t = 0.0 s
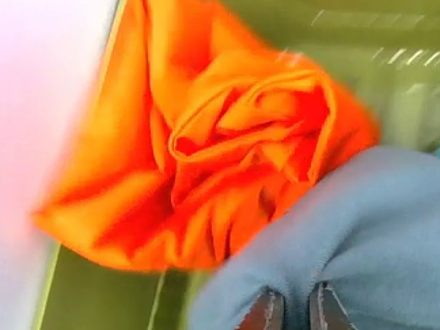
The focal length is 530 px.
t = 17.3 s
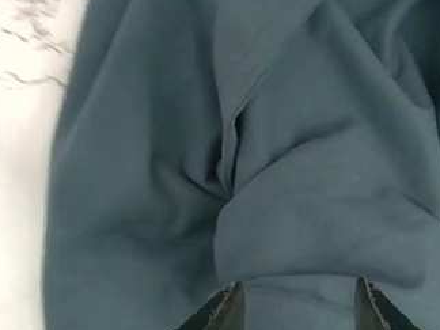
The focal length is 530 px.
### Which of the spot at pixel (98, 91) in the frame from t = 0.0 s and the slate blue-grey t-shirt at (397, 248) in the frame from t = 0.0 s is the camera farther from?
The spot at pixel (98, 91) in the frame from t = 0.0 s

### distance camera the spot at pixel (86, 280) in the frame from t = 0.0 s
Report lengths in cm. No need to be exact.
35 cm

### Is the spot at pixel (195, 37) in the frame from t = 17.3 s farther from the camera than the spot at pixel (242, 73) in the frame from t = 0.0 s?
No

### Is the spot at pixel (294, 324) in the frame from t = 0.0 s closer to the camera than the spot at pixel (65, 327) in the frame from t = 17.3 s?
Yes

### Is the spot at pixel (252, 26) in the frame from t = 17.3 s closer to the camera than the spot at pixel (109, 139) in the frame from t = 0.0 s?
Yes

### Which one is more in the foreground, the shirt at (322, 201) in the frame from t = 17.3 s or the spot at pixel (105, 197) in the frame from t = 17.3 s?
The shirt at (322, 201) in the frame from t = 17.3 s

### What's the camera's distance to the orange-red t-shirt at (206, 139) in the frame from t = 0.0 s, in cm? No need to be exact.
34 cm

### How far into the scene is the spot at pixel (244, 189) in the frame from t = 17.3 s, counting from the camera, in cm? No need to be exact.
23 cm

